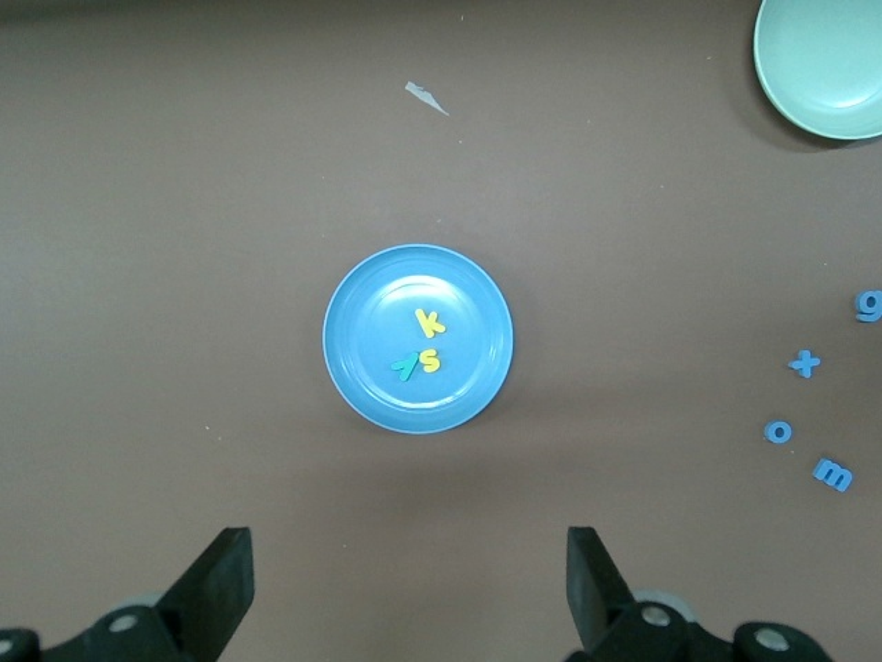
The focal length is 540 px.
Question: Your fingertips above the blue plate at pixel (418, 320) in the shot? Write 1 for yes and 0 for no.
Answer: 0

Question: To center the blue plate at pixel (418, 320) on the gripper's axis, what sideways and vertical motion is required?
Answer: left by 0.8in, up by 1.7in

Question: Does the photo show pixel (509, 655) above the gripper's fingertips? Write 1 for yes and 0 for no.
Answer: 0

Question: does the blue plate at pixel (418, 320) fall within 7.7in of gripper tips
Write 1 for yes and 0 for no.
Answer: 0

